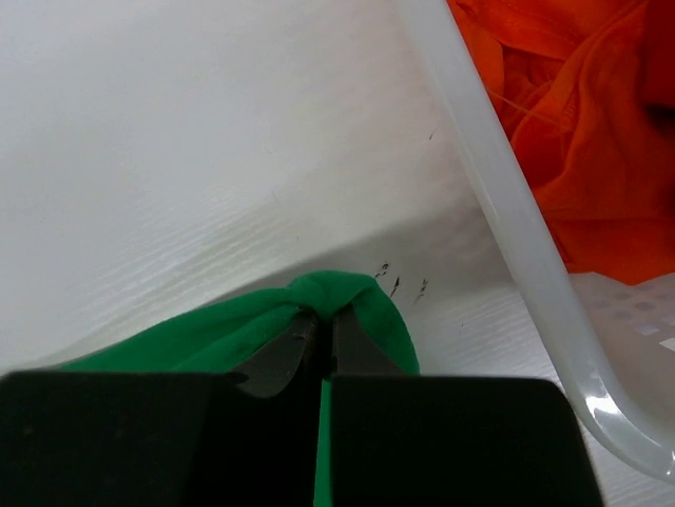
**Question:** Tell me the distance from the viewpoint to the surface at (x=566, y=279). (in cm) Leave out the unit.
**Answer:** 11.1

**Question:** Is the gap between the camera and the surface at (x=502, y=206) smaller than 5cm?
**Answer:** no

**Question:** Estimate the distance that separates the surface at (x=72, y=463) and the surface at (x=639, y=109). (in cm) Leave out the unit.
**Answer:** 20.0

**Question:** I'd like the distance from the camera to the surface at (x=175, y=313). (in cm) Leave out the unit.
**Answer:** 21.9

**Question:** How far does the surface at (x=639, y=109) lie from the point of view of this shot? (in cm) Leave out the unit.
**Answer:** 16.0

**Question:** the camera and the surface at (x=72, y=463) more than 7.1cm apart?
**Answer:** no

